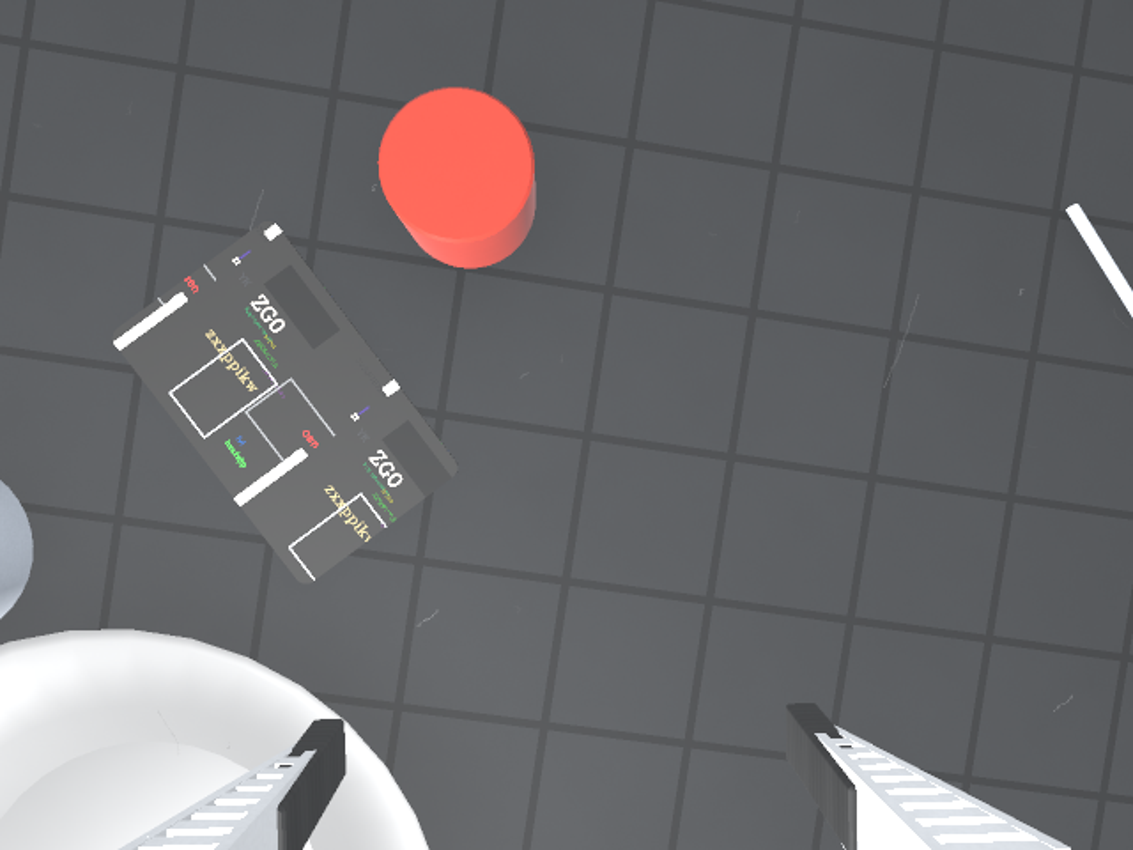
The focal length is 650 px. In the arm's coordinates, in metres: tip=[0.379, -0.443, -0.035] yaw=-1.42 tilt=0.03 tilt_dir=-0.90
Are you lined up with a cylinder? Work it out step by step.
Cylinder: at (459, 176)
Going straight down, the gripper lands at: (560, 661)
Error right in the picture ≈ -0.021 m
Error up in the picture ≈ 0.126 m
Picture right, in the arm's axes = (cos(yaw), sin(yaw)) = (cos(-1.42), sin(-1.42)) = (0.150, -0.989)
Picture up, in the arm's axes = (-sin(yaw), cos(yaw)) = (0.989, 0.150)
Move = error right * picture right + error up * picture up = -0.021 * (0.150, -0.989) + 0.126 * (0.989, 0.150) = (0.121, 0.040) m
Target = tip + move = (0.379, -0.443) + (0.121, 0.040) = (0.500, -0.403) m
Distance to move = sqrt(0.121^2 + 0.040^2) = 0.127 m
Lined up (within 0.02 m)? 0.127 >= 0.02, so no
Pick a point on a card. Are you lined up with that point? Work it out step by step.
Card: at (285, 402)
Going straight down, the gripper lands at: (560, 661)
Error right in the picture ≈ -0.073 m
Error up in the picture ≈ 0.075 m
Picture right, in the arm's axes = (cos(yaw), sin(yaw)) = (cos(-1.42), sin(-1.42)) = (0.150, -0.989)
Picture up, in the arm's axes = (-sin(yaw), cos(yaw)) = (0.989, 0.150)
Move = error right * picture right + error up * picture up = -0.073 * (0.150, -0.989) + 0.075 * (0.989, 0.150) = (0.063, 0.083) m
Target = tip + move = (0.379, -0.443) + (0.063, 0.083) = (0.442, -0.360) m
Distance to move = sqrt(0.063^2 + 0.083^2) = 0.104 m
Lined up (within 0.02 m)? 0.104 >= 0.02, so no
